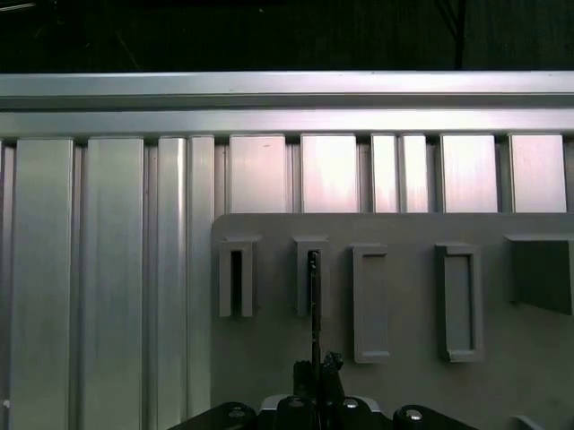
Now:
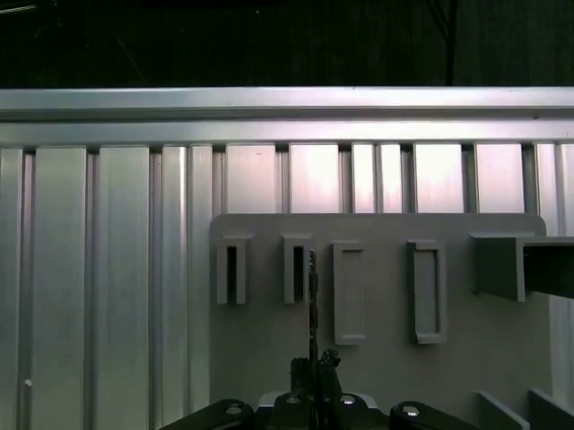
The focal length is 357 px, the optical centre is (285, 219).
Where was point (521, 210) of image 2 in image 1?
[563, 210]
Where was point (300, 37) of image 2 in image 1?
[305, 36]
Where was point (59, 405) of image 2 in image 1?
out of view
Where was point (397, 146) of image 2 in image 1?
[422, 137]
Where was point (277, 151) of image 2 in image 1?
[287, 143]
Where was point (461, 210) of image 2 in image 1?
[495, 210]
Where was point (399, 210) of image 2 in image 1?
[425, 210]
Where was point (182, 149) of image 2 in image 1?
[181, 140]
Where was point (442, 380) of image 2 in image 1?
[476, 403]
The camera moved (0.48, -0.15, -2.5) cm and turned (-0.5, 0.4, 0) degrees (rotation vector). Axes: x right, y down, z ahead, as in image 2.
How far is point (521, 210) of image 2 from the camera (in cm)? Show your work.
Same point in image 1: (563, 210)
Lens distortion: small
Corrected for the turn = (563, 210) rotated by (0.5, -0.4, 0) degrees = (559, 207)
Disparity in x = 559 − 521 = 38 px
Pixels from centre = 559 − 285 = 274 px
Depth = (focal length × move right − pixels from centre × move ahead) ÷ disparity = (357 × 0.48 − 274 × (-2.5)) ÷ 38 = (171.36 − (-685)) ÷ 38 = 856.36 ÷ 38 = 22.5 cm
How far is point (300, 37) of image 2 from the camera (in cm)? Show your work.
Same point in image 1: (305, 36)
Lens distortion: small
Corrected for the turn = (305, 36) rotated by (0.5, -0.4, 0) degrees = (303, 32)
Disparity in y = 32 − 37 = -5 px, too small to triangulate
Estimated depth ≈ 101.9 cm
